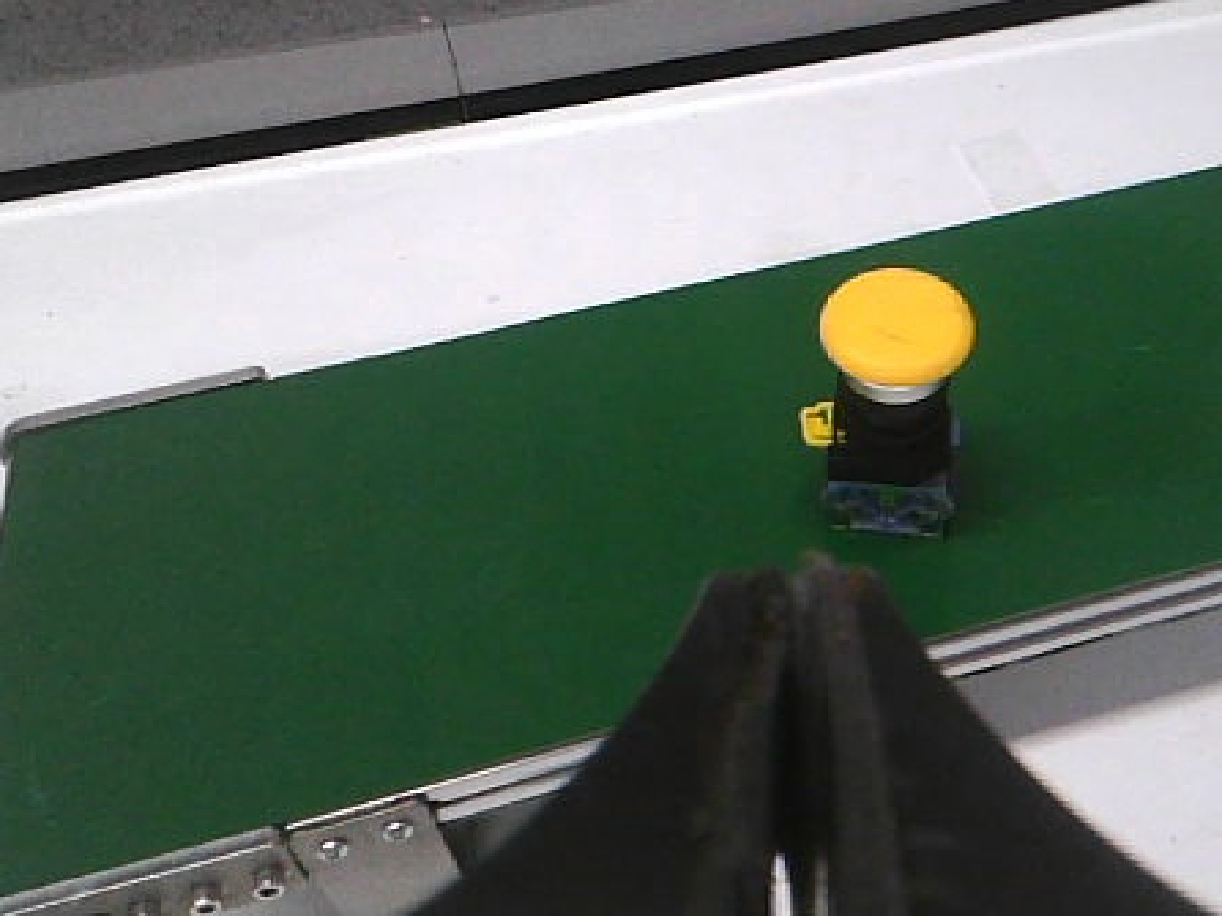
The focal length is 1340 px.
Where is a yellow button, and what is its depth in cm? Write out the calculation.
Position in the image: (898, 329)
Edges: (821, 326), (974, 326)
Size in the image = 974 - 821 = 153 px
Physical size ≈ 3.8 cm
Depth = focal length * physical size / size in the image = 1340 * 3.8 / 153 = 33.3 cm
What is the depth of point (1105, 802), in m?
0.391
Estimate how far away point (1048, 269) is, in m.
0.440
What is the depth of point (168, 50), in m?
0.549
